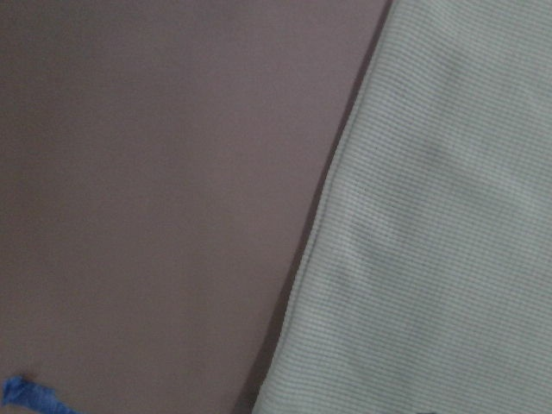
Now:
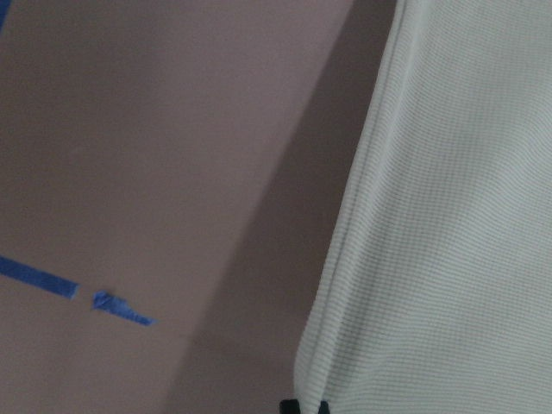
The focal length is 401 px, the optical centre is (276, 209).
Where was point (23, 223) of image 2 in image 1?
out of view
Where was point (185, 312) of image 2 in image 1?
[140, 405]
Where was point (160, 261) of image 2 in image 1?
[101, 331]
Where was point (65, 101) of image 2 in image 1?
out of view
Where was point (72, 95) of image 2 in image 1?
out of view
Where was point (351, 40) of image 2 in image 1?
out of view
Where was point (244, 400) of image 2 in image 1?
out of view
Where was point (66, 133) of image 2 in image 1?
out of view
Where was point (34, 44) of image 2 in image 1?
out of view
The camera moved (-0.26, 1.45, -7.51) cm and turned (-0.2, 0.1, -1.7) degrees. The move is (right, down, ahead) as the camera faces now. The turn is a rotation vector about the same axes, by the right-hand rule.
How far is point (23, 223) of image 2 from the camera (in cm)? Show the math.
Match in image 1: out of view, so can't triangulate
Depth: about 22.6 cm
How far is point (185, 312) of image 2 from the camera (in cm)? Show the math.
Match in image 1: (140, 405)
Lens distortion: small
Corrected for the turn = (140, 405) rotated by (0.2, -0.1, 1.7) degrees = (134, 399)
Shift in y = 399 - 312 = 87 px
Pixels from centre = 399 - 209 = 190 px
Depth = (focal length * move down - pixels from centre * move ahead) / shift = (401 * 1.45 - 190 * (-7.51)) / 87 = (581.45 - (-1426.9)) / 87 = 2008.35 / 87 = 23.1 cm
